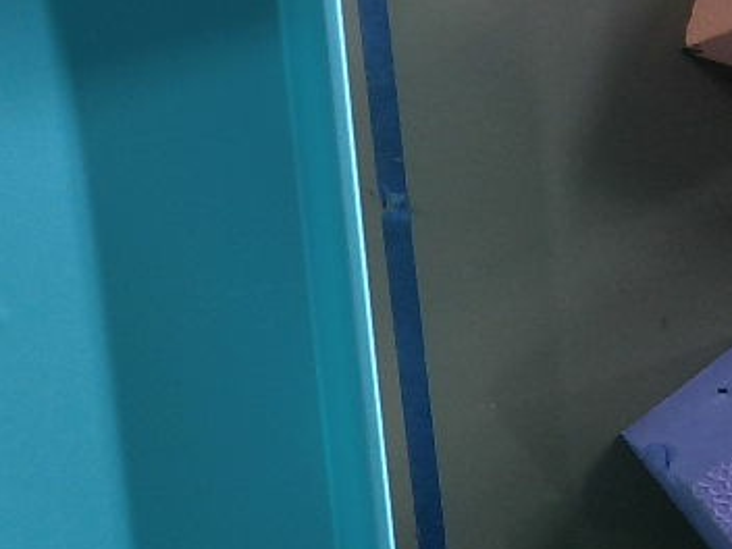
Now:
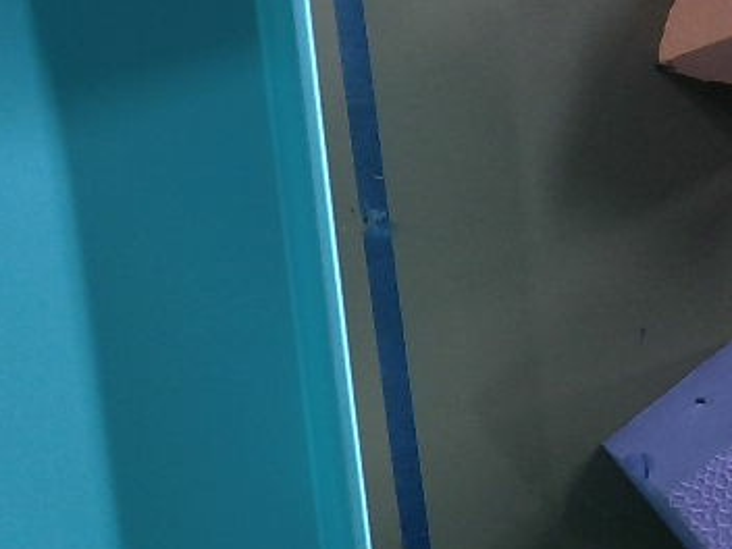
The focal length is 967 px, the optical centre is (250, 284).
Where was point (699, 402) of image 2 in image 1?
[722, 392]
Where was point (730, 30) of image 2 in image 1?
out of view
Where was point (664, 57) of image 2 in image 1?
[691, 40]
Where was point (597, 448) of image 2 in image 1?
[617, 437]
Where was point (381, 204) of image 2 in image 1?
[400, 188]
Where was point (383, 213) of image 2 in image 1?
[402, 196]
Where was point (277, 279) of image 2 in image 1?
[293, 263]
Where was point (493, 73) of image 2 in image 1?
[517, 55]
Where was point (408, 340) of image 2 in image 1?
[425, 326]
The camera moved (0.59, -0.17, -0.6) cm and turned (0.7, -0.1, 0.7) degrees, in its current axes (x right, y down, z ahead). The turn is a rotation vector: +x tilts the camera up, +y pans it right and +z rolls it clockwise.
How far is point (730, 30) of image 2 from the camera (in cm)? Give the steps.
Match in image 1: out of view, so can't triangulate
Depth by eye ≈ 28.0 cm
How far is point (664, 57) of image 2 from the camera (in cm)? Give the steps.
Match in image 1: (691, 40)
Lens distortion: small
Without the rotation = (691, 40) rotated by (-0.7, 0.1, -0.7) degrees = (689, 47)
Shift in x = 689 − 664 = 25 px
Pixels from centre = 689 − 250 = 439 px
Depth = (focal length × move right − pixels from centre × move ahead) / shift = (967 × 0.59 − 439 × (-0.6)) / 25 = (570.53 − (-263.4)) / 25 = 833.93 / 25 = 33.4 cm
